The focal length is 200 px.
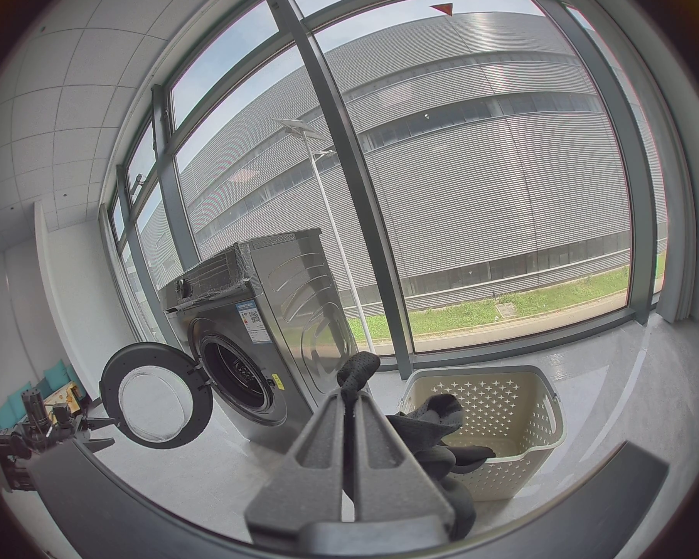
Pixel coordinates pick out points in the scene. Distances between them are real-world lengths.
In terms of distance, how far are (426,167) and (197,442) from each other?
6.144ft

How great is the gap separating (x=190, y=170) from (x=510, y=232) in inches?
85.72

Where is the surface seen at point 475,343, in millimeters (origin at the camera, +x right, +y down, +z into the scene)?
(680, 338, 943)

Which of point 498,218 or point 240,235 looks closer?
point 498,218

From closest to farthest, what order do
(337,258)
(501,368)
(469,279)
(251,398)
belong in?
(501,368) → (251,398) → (469,279) → (337,258)

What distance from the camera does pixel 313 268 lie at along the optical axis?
25.57 inches

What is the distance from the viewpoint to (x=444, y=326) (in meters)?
0.973

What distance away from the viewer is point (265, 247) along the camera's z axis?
46.4cm

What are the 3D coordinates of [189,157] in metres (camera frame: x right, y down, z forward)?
(-1.296, -1.015, 1.208)

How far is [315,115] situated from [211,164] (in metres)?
0.875

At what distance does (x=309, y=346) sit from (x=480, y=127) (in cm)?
107.5

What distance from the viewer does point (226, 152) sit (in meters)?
1.078

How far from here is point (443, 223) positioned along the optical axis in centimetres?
82.3

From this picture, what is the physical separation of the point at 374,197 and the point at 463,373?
739 millimetres

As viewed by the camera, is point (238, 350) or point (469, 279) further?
point (469, 279)

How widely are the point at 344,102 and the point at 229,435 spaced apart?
71.49 inches

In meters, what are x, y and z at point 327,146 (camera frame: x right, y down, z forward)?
(-0.106, -0.651, 0.874)

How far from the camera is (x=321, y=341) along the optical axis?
60.0 centimetres

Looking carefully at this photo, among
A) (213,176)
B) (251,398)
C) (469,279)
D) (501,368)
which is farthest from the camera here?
(213,176)

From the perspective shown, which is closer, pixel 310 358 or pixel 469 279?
pixel 310 358

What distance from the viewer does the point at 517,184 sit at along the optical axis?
663 millimetres

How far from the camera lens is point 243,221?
1.178m

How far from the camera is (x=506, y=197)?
0.697 meters
